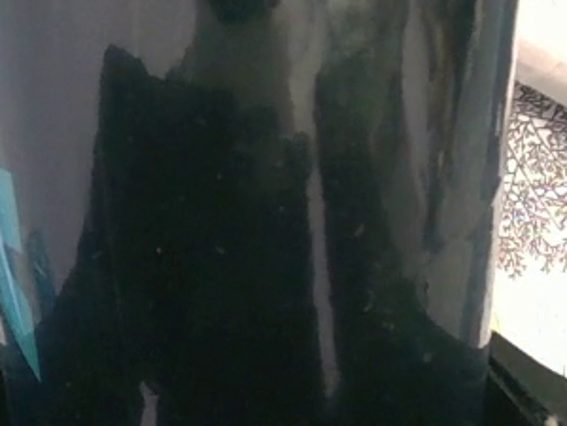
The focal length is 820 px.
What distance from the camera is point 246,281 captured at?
78 mm

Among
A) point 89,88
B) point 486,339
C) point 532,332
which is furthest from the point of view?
point 532,332

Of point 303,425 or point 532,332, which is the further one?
point 532,332

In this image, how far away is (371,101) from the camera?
0.075 m

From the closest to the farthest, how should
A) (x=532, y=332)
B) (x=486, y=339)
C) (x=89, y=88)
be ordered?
(x=89, y=88) < (x=486, y=339) < (x=532, y=332)

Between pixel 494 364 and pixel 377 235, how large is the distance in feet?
0.136

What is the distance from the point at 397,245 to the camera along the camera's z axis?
0.266ft

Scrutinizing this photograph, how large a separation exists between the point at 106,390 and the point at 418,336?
0.033 m

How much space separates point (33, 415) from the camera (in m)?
0.093

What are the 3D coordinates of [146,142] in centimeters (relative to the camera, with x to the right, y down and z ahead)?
(-1.2, -0.6, 7.4)

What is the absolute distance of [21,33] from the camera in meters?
0.075

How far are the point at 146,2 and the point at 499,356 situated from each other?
7.3cm

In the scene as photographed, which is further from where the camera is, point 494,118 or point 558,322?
point 558,322

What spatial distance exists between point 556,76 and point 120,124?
0.737 feet

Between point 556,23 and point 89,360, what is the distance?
22.8 centimetres

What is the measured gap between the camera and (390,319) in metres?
0.084

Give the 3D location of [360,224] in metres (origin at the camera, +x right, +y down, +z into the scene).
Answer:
(0.007, 0.001, 0.079)

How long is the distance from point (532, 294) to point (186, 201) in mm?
218

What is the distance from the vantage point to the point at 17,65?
0.251ft

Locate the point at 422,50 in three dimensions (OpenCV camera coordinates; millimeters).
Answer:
(13, -15, 76)

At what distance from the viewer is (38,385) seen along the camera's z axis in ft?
0.295

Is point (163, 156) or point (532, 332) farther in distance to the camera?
point (532, 332)

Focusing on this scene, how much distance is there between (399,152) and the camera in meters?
0.078
